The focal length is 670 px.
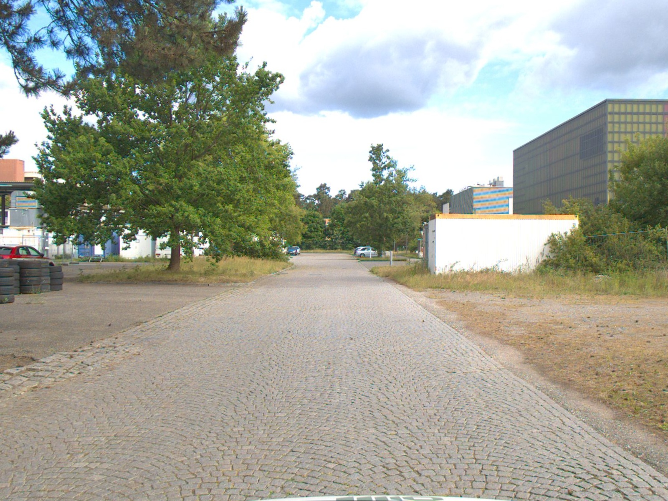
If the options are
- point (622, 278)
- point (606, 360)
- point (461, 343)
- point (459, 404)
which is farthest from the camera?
point (622, 278)

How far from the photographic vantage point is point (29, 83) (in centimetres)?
859

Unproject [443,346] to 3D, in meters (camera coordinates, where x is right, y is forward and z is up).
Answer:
(1.68, 10.29, -1.40)

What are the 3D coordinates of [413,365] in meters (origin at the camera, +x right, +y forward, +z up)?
(1.05, 8.83, -1.43)

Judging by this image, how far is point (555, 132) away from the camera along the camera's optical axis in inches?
2060

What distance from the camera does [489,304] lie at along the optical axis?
17.6 meters

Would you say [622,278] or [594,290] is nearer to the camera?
[594,290]

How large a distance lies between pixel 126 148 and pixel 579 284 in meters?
18.7

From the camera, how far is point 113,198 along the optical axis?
25232mm

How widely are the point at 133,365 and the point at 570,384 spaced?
548cm

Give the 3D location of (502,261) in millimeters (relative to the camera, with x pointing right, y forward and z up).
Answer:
(7122, 28361, -427)

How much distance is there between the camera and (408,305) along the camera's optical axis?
17557mm

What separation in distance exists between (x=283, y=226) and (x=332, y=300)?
3509 cm

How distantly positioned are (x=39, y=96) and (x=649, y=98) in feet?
137

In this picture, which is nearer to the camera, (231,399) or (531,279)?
(231,399)

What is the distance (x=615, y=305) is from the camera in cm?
1718

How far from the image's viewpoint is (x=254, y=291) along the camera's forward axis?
24326 mm

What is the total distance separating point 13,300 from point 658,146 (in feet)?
83.7

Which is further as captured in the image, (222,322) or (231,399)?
(222,322)

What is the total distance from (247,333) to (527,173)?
52.2m

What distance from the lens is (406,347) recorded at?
1026 cm

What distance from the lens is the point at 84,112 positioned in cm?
2959

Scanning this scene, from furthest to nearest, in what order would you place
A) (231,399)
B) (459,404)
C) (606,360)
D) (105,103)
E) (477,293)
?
1. (105,103)
2. (477,293)
3. (606,360)
4. (231,399)
5. (459,404)
